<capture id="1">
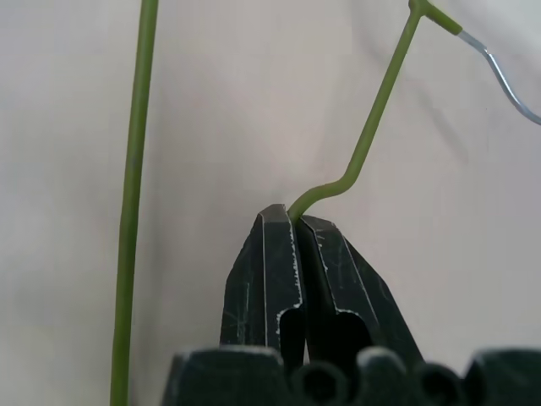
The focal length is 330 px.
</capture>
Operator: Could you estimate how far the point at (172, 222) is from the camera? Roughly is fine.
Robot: Roughly 102 millimetres.
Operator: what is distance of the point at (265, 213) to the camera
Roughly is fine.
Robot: Roughly 84 millimetres.
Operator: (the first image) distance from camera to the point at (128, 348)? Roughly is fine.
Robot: Roughly 77 millimetres.
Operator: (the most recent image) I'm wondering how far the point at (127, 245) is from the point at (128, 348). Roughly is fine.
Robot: Roughly 24 millimetres.
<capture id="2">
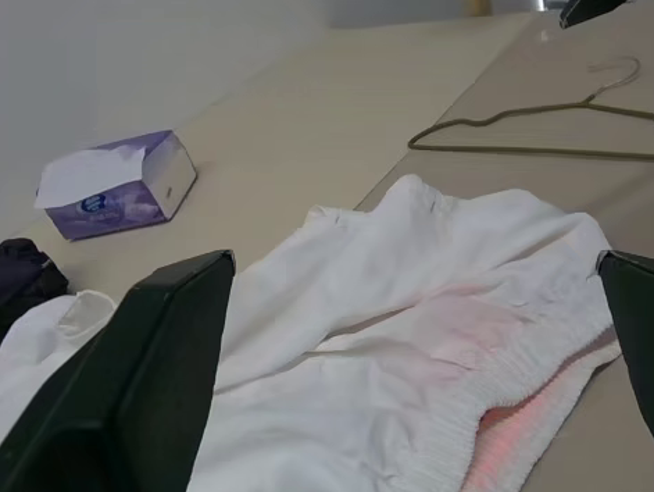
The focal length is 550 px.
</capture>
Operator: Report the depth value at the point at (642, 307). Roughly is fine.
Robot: Roughly 87 millimetres.
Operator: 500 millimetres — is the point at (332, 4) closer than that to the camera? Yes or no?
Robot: No.
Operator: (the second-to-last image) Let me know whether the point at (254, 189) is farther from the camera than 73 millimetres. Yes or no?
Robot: Yes.
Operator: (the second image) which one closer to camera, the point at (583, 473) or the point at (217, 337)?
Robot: The point at (217, 337).
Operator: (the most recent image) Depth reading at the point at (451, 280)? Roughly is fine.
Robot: Roughly 317 millimetres.
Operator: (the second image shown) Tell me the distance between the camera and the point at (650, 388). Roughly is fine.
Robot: Roughly 84 millimetres.
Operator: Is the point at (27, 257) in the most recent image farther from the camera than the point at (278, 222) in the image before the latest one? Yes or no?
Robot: Yes.
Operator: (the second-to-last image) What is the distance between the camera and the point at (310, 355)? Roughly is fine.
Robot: Roughly 67 millimetres.
